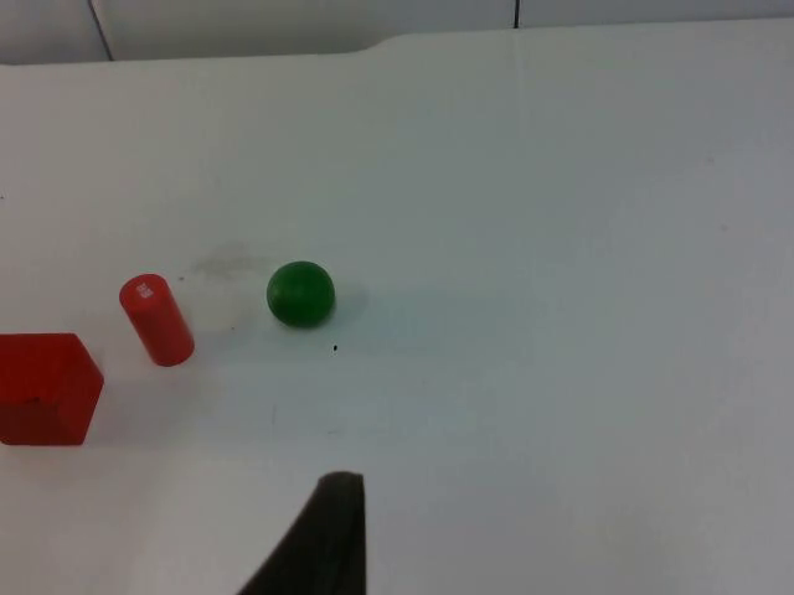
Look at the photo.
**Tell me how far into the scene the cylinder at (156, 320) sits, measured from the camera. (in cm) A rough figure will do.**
around 46 centimeters

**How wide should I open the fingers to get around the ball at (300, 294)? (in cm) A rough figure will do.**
around 4 centimeters

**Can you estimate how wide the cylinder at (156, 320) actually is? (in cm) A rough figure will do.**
around 3 centimeters

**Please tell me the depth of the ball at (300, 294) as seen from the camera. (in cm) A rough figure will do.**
around 48 centimeters

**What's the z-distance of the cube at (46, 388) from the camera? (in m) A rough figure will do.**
around 0.42 meters

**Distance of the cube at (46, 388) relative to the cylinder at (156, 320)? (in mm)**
around 71 millimeters

